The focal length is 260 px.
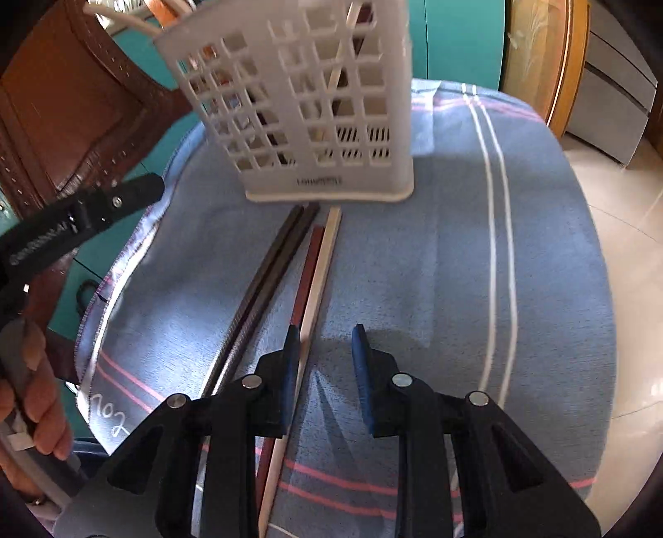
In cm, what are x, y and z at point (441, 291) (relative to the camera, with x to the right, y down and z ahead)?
(6.2, 1.2, 13.1)

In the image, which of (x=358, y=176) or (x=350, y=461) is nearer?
(x=350, y=461)

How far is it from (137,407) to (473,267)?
245mm

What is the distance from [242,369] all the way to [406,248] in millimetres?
120

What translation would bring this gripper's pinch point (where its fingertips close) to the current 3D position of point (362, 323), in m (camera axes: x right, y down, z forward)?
(0.017, -0.008, 0.003)

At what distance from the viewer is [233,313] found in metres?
0.152

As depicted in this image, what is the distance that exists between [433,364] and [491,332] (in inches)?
1.43

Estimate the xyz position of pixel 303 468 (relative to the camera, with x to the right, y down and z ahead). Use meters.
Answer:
(-0.013, 0.099, 0.098)

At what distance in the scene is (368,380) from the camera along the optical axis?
8.2cm

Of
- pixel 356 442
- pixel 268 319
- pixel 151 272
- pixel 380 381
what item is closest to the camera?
pixel 380 381

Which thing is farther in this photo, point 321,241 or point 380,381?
point 321,241

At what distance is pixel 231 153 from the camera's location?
6.28 inches

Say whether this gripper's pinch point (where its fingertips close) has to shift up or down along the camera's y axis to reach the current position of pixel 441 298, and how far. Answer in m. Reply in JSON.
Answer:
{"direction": "up", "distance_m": 0.020}

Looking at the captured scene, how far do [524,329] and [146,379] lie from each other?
24.3 centimetres

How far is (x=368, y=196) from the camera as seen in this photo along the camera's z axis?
0.563 ft

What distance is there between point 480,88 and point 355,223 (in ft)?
0.855

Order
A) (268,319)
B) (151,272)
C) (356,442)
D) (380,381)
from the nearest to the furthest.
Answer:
(380,381) → (356,442) → (268,319) → (151,272)

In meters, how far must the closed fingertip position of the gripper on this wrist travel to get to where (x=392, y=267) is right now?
0.054

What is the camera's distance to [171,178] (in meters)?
0.241

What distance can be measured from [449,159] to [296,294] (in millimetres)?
157

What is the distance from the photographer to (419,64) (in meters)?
0.989

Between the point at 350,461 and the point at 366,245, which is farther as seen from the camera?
the point at 366,245

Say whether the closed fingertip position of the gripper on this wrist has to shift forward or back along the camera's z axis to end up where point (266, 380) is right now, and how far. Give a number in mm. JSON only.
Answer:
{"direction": "back", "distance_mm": 48}

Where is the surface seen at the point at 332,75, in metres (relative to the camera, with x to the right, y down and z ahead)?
(0.002, -0.094, 0.099)

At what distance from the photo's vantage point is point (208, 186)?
0.219 meters

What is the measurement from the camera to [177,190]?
21.9 centimetres

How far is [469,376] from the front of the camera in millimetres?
105
